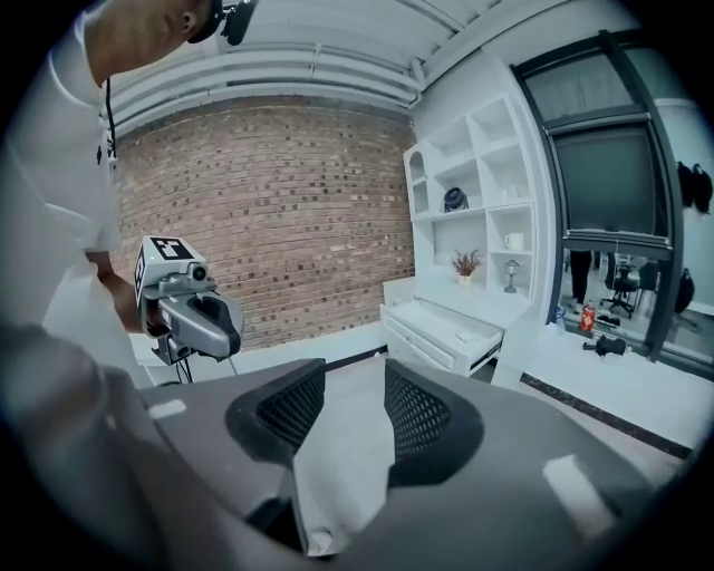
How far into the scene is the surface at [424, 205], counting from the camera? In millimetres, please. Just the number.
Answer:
1433
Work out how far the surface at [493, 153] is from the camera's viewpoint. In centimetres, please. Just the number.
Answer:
67
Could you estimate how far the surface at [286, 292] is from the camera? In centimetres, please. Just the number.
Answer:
129
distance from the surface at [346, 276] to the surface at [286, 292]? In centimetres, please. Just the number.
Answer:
53
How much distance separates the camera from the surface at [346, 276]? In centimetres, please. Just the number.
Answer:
147
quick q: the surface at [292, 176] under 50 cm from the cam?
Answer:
Nope.
